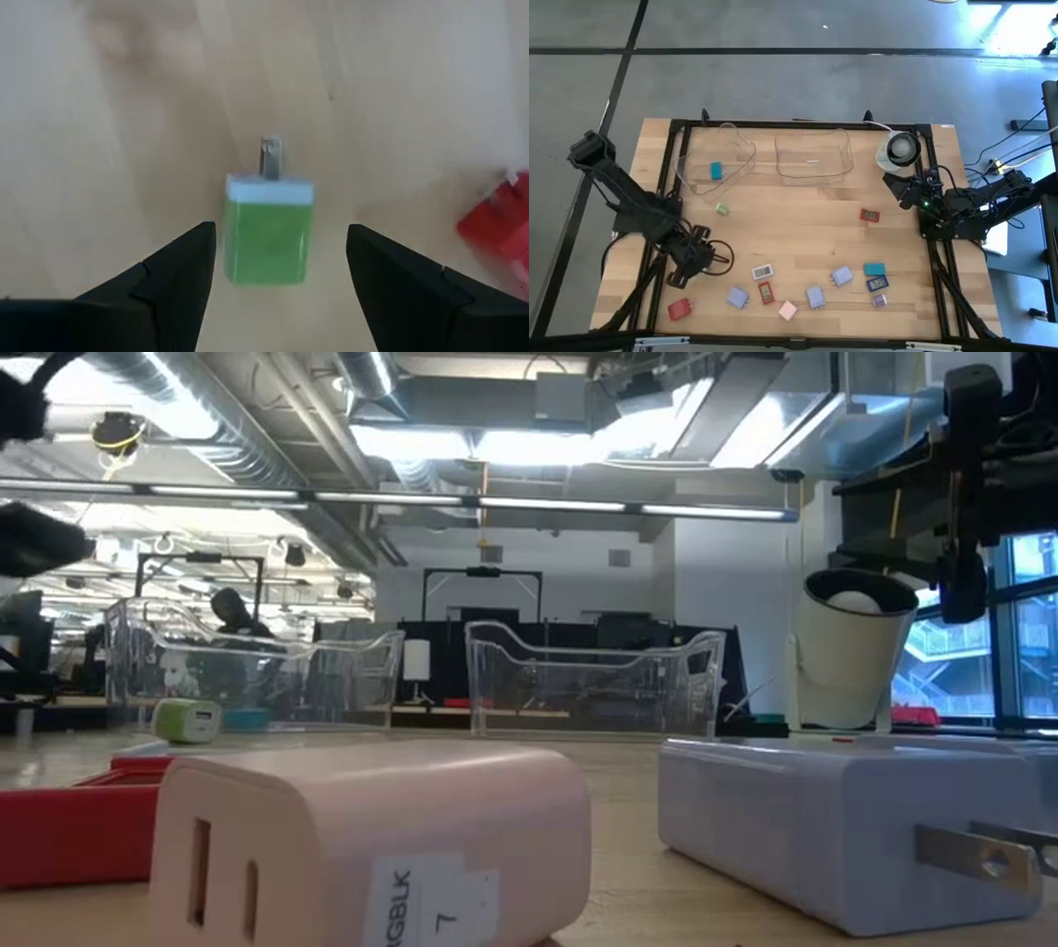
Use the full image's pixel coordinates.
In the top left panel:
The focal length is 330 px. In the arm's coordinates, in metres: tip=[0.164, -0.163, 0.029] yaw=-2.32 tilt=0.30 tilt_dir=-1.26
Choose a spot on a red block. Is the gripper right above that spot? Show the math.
Red block: pixel (521, 237)
Going straight down, the gripper lands at: (270, 226)
Gap right in the image: about 0.113 m
Gap up in the image: about -0.010 m
Image right, in the arm's axes = (cos(yaw), sin(yaw)) = (cos(-2.32), sin(-2.32)) = (-0.681, -0.732)
Image up, in the arm's axes = (-sin(yaw), cos(yaw)) = (0.732, -0.681)
Move = gap right * image right + gap up * image up = 0.113 * (-0.681, -0.732) + (-0.010) * (0.732, -0.681) = (-0.084, -0.076) m
New position = tip + move = (0.164, -0.163) + (-0.084, -0.076) = (0.080, -0.239) m
Length of the move = sqrt((-0.084)^2 + (-0.076)^2) = 0.113 m
Lined up (within 0.02 m)? 0.113 >= 0.02, so no
